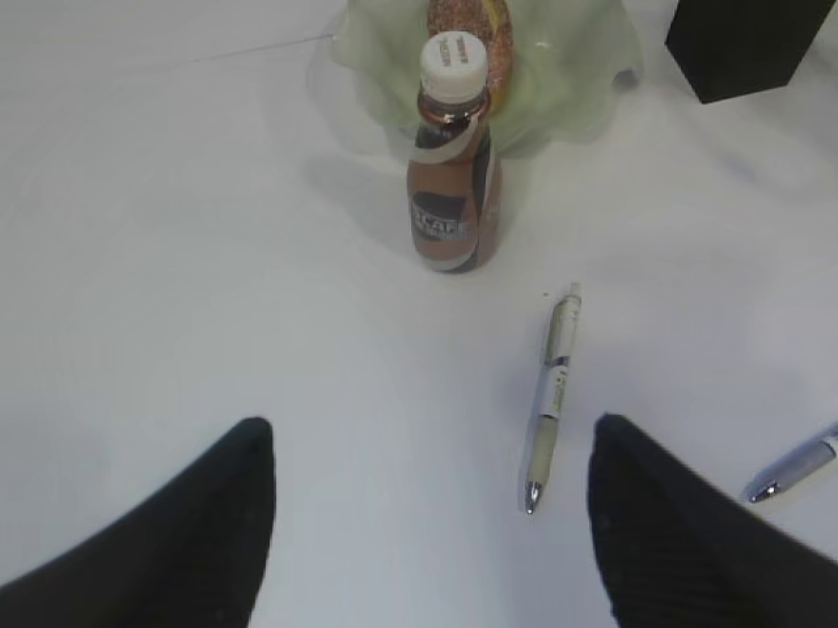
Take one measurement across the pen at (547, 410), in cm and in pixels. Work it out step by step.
Physical size: about 14.0 cm
Edges: (529, 513), (569, 290)
Size in pixels = sqrt((569 - 529)^2 + (513 - 290)^2) = 227 px
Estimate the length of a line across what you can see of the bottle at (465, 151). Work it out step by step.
Physical size: about 4.4 cm
Edges: (413, 151), (494, 151)
Size in pixels = 494 - 413 = 81 px
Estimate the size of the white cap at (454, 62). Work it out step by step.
Physical size: about 3.3 cm
Edges: (454, 32), (454, 104)
Size in pixels = 104 - 32 = 72 px
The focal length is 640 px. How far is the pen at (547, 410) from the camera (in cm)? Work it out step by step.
Depth = focal length * physical size / size in pixels = 640 * 14.0 / 227 = 39.5 cm
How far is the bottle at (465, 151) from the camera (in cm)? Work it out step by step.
Depth = focal length * physical size / size in pixels = 640 * 4.4 / 81 = 34.8 cm
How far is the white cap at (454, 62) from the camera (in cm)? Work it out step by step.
Depth = focal length * physical size / size in pixels = 640 * 3.3 / 72 = 29.3 cm
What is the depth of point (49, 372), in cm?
41.3
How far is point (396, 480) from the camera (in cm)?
36.9
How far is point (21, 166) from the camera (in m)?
0.496
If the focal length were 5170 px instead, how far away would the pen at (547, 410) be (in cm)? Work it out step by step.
Depth = focal length * physical size / size in pixels = 5170 * 14.0 / 227 = 318.9 cm
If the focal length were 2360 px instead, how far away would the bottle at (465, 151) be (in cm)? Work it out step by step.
Depth = focal length * physical size / size in pixels = 2360 * 4.4 / 81 = 128.2 cm
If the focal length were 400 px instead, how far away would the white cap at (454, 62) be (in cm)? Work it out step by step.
Depth = focal length * physical size / size in pixels = 400 * 3.3 / 72 = 18.3 cm
